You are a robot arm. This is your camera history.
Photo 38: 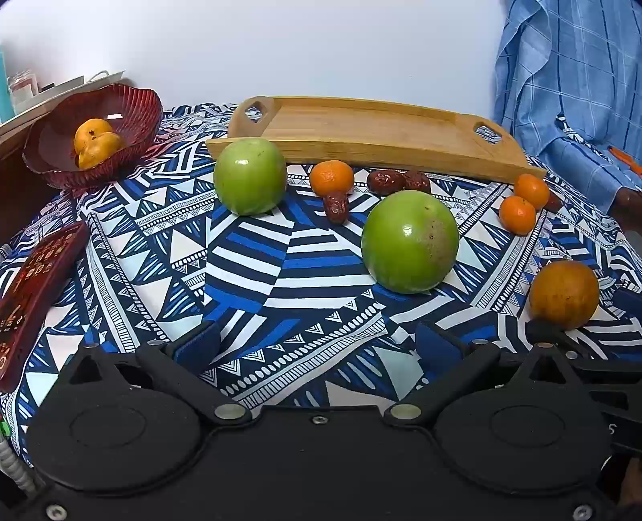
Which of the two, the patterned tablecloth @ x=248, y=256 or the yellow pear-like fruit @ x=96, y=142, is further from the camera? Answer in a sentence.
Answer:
It's the yellow pear-like fruit.
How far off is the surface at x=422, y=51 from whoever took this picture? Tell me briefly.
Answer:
About 56.0 centimeters from the camera.
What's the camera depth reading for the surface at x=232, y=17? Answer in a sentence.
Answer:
The surface at x=232, y=17 sits about 48.4 centimeters away.
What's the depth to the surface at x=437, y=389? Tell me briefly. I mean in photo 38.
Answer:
Approximately 6.7 centimeters.
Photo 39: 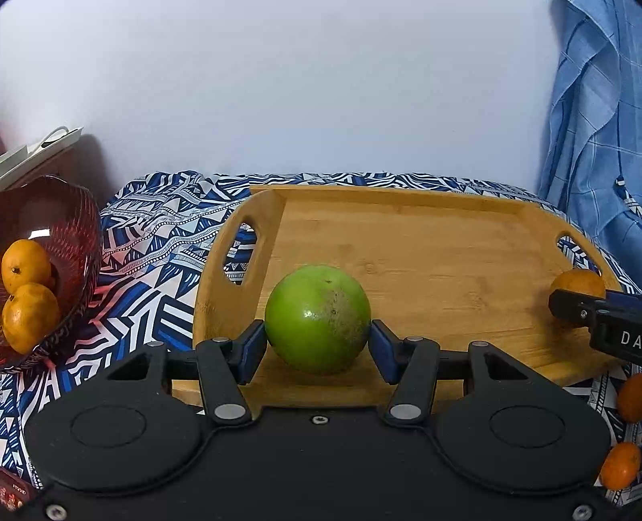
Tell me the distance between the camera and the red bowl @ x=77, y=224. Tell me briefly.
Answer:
22.3 centimeters or so.
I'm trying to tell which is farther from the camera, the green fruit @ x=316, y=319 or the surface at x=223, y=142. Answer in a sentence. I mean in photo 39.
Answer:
The surface at x=223, y=142 is more distant.
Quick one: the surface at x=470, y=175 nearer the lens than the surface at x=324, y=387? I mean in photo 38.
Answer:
No.
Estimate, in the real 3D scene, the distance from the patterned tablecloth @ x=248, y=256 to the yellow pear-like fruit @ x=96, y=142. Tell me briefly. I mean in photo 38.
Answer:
Roughly 27.0 centimeters in a straight line.
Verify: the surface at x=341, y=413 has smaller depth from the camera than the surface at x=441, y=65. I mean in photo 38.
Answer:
Yes.
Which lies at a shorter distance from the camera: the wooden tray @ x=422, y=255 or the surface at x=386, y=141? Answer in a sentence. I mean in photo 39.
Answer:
That's the wooden tray @ x=422, y=255.
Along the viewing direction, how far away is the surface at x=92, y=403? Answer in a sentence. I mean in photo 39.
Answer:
The depth is 5.0 centimeters.
